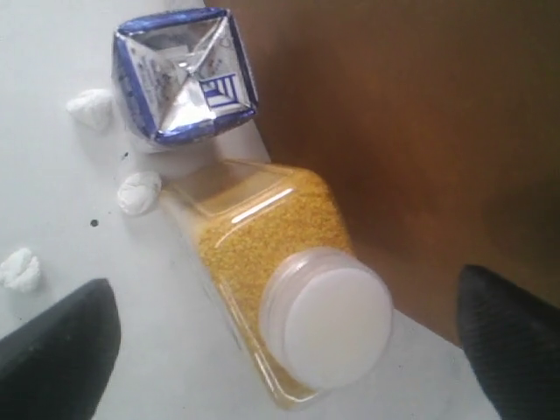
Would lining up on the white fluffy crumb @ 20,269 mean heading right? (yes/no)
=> No.
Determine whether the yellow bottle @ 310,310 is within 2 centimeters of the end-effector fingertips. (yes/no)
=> Yes.
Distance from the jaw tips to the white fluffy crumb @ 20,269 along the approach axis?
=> 9.7 centimeters.
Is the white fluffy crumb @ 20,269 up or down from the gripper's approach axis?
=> Down.
